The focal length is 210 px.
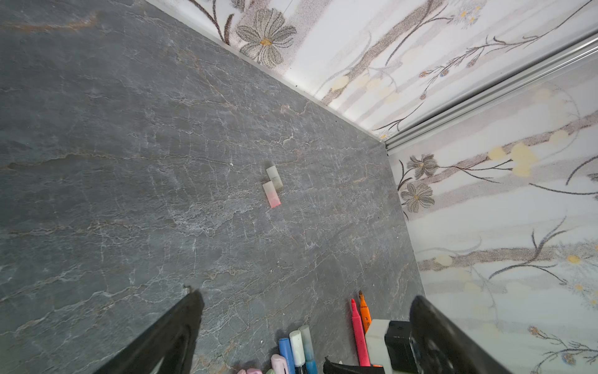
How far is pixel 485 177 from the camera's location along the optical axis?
0.614 metres

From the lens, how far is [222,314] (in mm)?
223

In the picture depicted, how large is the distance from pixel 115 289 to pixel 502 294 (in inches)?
32.34

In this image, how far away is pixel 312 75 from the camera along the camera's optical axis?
0.481 meters

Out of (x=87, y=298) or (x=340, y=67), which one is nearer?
(x=87, y=298)

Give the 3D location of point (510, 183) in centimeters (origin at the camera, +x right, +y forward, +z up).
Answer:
(56.9, 57.6, 0.5)

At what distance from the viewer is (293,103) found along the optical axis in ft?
1.420

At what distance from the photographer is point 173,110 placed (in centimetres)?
25.2

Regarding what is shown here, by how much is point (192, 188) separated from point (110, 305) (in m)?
0.117

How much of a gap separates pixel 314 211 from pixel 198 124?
8.81 inches

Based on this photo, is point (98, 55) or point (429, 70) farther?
point (429, 70)

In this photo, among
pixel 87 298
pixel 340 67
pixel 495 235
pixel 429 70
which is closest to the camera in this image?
pixel 87 298

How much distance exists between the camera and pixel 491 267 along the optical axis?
586 mm

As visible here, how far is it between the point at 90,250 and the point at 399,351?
274mm

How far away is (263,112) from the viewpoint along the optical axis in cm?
36.0

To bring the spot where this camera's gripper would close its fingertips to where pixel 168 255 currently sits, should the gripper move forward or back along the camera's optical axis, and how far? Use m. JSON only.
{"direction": "forward", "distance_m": 0.110}

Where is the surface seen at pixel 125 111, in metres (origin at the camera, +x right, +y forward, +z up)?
(-0.185, 0.216, 0.072)

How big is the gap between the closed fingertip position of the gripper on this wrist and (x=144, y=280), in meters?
0.173

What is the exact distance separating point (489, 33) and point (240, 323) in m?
0.711

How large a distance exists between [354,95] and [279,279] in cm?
47.8

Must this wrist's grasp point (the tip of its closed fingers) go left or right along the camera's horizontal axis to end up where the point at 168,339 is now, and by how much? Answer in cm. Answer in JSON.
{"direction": "left", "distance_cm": 4.9}

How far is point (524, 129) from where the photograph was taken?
1.860ft

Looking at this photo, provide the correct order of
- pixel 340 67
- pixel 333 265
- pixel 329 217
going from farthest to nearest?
pixel 340 67, pixel 329 217, pixel 333 265

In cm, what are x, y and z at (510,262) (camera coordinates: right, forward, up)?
(55.4, 56.1, -19.6)

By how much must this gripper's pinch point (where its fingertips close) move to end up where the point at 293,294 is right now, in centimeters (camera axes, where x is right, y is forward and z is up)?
(-1.5, 19.8, -9.4)

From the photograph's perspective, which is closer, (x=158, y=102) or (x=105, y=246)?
(x=105, y=246)

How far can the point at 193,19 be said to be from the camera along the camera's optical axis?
0.330 metres
